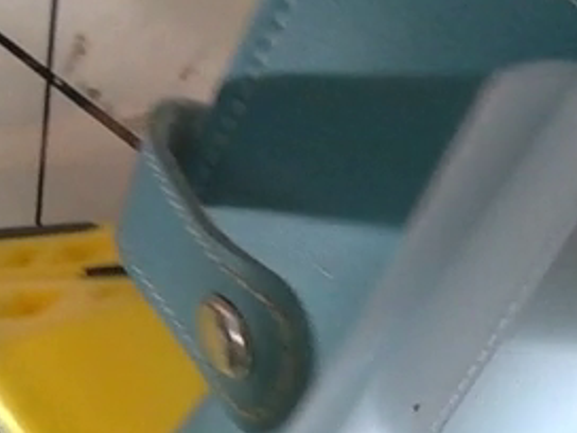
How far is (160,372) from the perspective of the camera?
12.7 centimetres

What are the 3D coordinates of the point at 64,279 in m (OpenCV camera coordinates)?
(-0.037, 0.010, 0.137)

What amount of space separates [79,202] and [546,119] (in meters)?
0.19

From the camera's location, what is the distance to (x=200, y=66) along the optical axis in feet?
0.63

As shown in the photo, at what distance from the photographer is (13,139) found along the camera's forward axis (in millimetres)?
275

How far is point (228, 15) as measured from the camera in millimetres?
183

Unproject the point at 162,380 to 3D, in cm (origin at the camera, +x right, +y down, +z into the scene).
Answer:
(-1.9, 2.5, 12.7)

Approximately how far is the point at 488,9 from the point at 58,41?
0.569 ft

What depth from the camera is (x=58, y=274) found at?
13.9cm

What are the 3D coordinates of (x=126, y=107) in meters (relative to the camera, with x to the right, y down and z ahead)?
(-0.043, -0.029, 0.220)

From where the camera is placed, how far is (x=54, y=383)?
4.70 inches

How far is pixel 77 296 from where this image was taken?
129 millimetres

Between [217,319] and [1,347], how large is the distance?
33mm

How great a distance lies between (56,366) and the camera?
0.393ft

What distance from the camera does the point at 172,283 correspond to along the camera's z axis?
0.365 feet
